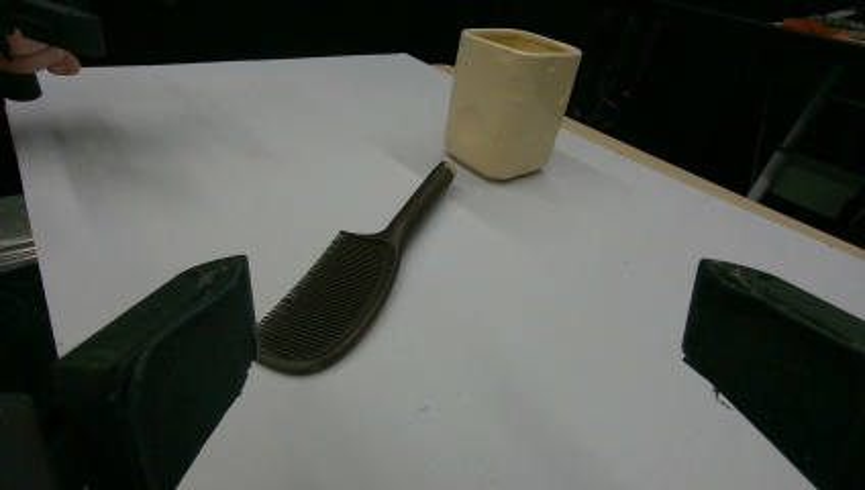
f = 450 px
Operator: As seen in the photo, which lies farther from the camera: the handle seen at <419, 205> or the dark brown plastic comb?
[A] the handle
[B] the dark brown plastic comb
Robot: A
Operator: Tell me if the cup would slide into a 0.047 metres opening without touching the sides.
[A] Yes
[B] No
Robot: B
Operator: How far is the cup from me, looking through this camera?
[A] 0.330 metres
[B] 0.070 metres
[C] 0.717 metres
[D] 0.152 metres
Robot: A
